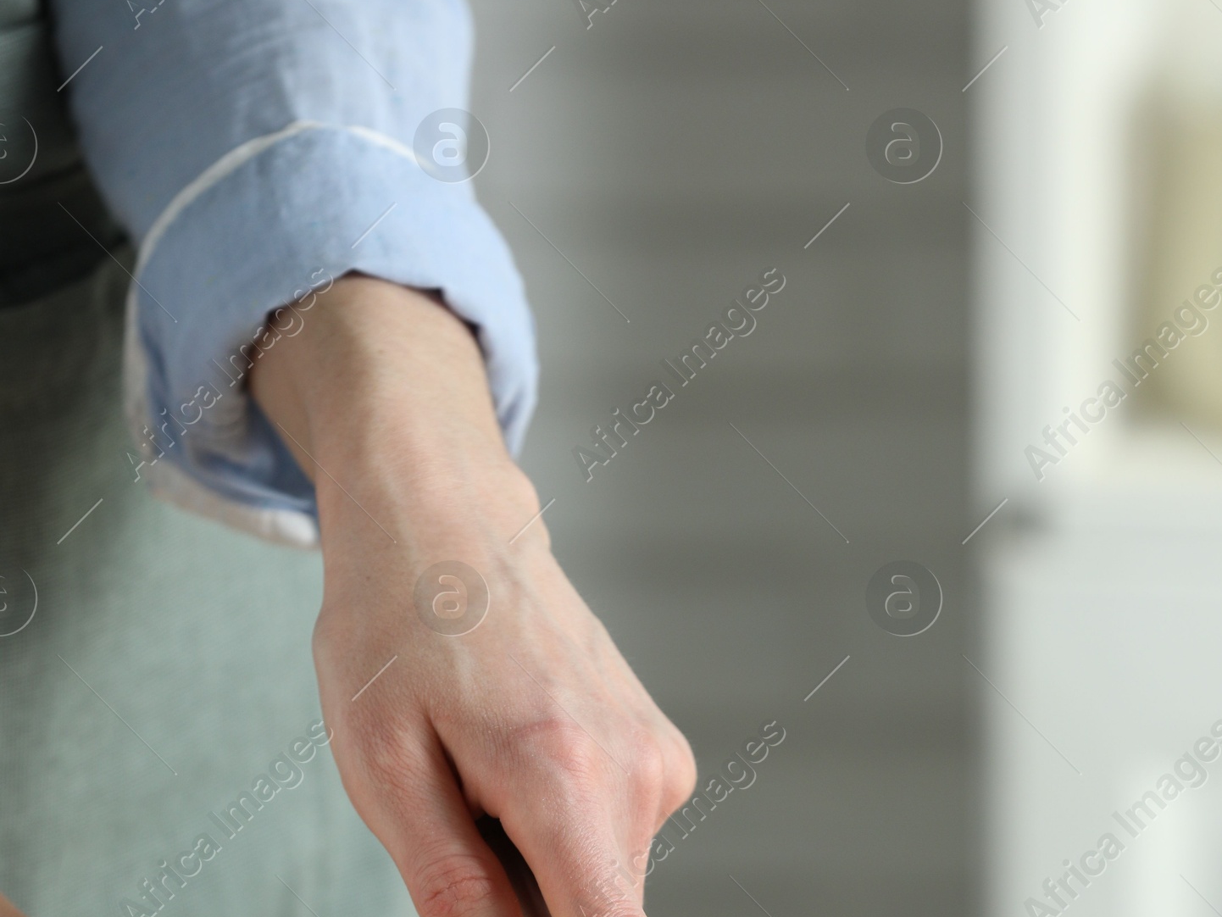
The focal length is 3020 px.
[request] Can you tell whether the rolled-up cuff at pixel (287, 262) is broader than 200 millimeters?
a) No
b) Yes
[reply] a
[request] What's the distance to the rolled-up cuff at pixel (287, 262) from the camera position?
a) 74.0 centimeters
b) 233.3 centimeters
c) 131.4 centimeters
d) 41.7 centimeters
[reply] a
